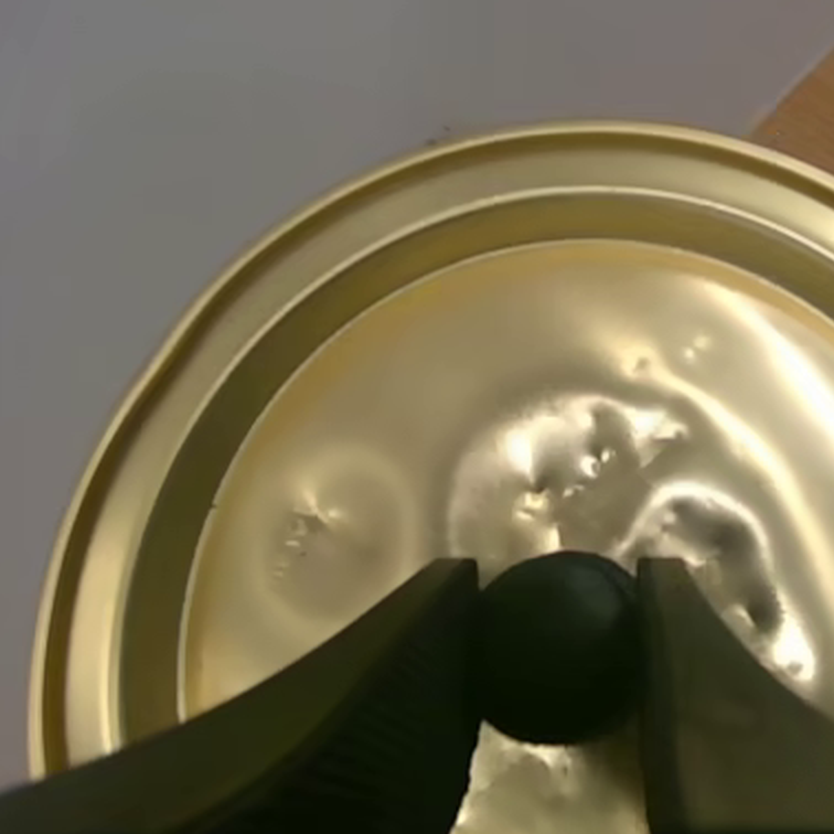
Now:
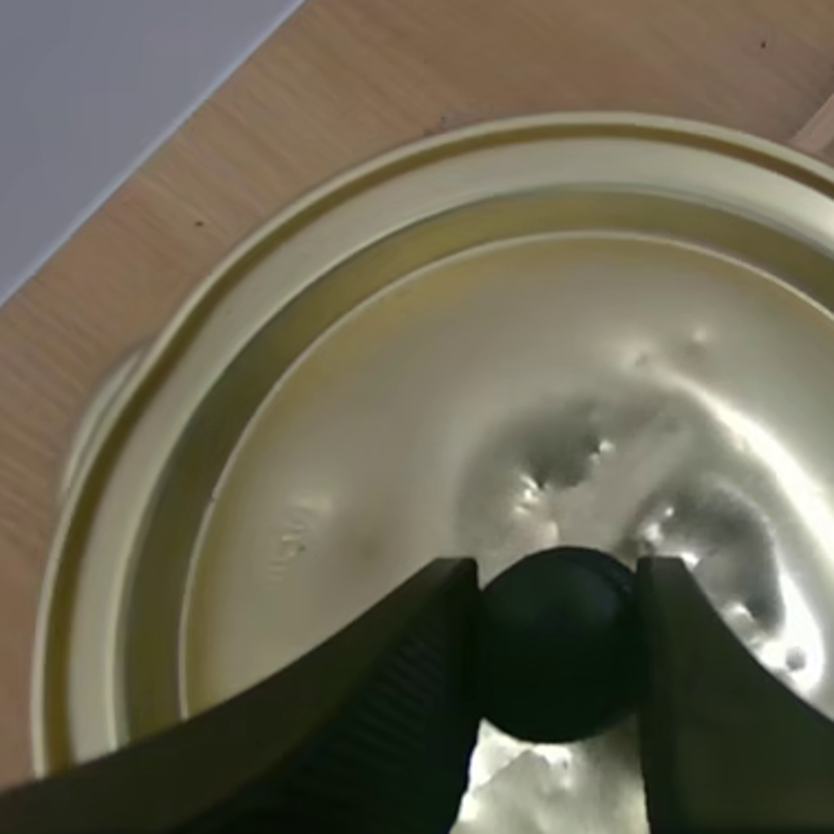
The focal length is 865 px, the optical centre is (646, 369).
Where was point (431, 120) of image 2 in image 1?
hidden
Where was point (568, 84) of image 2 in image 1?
hidden
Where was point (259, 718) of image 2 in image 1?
on the gripper
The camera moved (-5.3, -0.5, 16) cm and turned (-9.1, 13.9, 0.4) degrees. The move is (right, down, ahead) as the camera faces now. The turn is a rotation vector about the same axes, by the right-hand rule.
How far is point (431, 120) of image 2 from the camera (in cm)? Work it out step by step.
In image 1: hidden, so can't triangulate
Estimated depth ≈ 25.0 cm
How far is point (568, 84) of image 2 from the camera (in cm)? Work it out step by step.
In image 1: hidden, so can't triangulate
Estimated depth ≈ 25.0 cm
